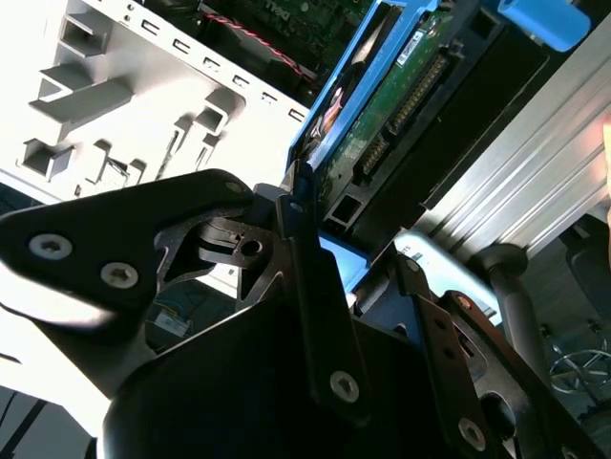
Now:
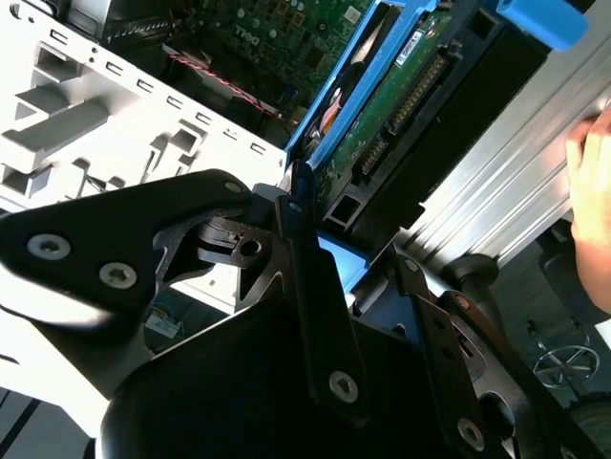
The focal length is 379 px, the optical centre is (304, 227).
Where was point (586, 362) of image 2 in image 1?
[603, 367]
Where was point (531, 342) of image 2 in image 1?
[546, 346]
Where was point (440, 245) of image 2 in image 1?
[468, 234]
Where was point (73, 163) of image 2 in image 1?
[95, 144]
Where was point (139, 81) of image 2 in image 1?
[176, 41]
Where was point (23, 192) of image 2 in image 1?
[44, 173]
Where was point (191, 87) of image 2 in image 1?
[228, 49]
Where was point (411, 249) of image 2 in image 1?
[438, 237]
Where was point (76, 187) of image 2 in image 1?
[97, 170]
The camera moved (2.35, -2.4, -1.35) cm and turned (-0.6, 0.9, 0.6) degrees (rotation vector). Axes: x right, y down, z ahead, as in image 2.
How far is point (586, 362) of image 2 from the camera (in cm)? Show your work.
Same point in image 1: (603, 367)
Lens distortion: small
Without the rotation = (603, 367) rotated by (0.6, -0.9, -0.6) degrees = (594, 358)
Disparity in x = 594 - 586 = 8 px, too small to triangulate
Depth ≈ 163.3 cm
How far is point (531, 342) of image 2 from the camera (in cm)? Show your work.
Same point in image 1: (546, 346)
Lens distortion: small
Without the rotation = (546, 346) rotated by (0.6, -0.9, -0.6) degrees = (538, 338)
Disparity in x = 538 - 531 = 7 px, too small to triangulate
Depth ≈ 170.4 cm
